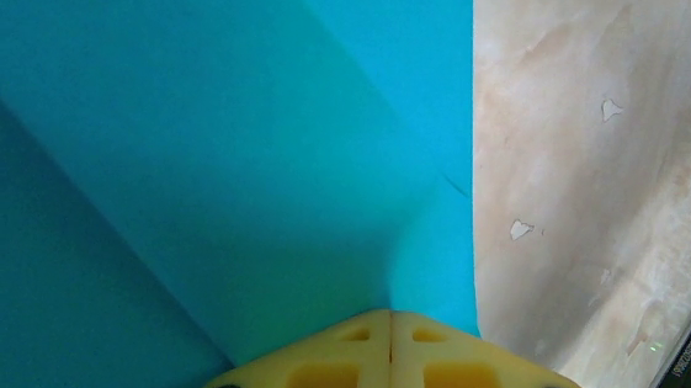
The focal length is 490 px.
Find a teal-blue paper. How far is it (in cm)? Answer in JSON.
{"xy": [219, 121], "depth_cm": 5.8}
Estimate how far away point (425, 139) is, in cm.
8.6
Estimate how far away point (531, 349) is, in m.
0.152
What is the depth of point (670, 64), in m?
0.178
